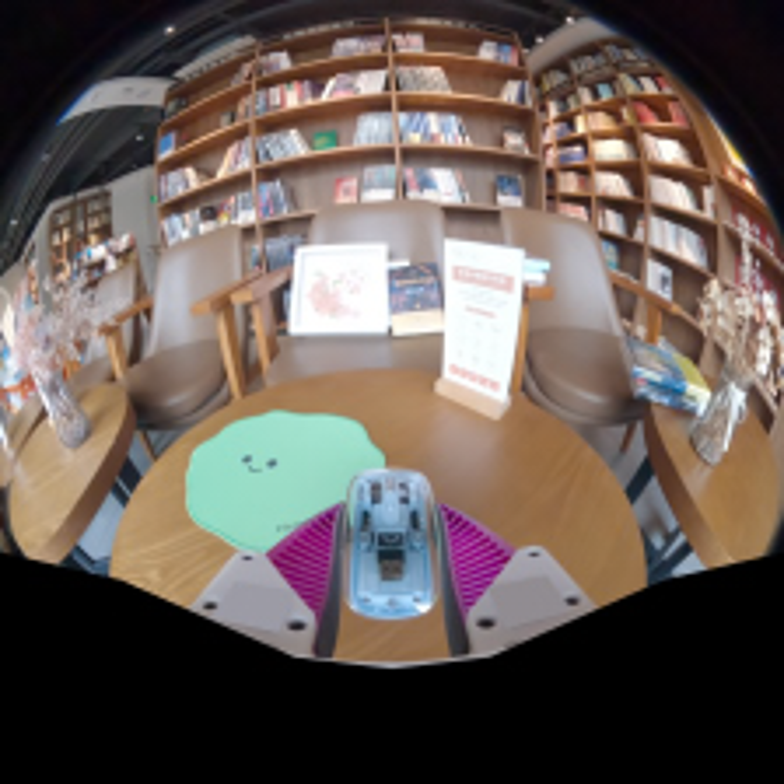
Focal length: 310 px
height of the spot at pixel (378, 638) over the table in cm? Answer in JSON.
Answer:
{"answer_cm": 0.0}
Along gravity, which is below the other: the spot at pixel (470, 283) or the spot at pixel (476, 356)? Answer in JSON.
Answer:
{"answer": "spot at pixel (476, 356)"}
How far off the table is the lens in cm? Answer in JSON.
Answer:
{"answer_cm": 25.7}
